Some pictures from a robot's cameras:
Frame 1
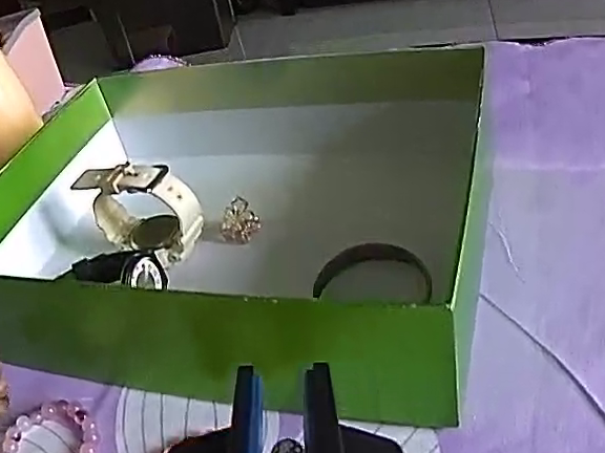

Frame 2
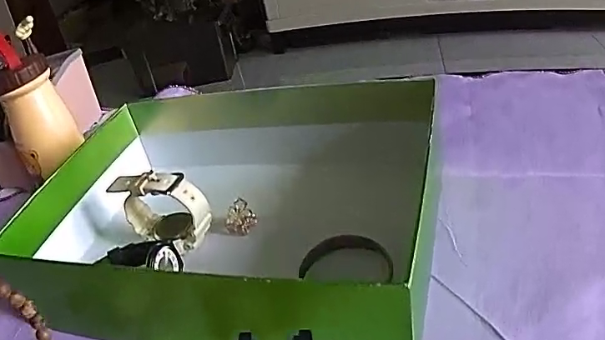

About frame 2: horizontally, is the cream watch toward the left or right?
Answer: Left.
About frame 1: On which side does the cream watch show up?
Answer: Left.
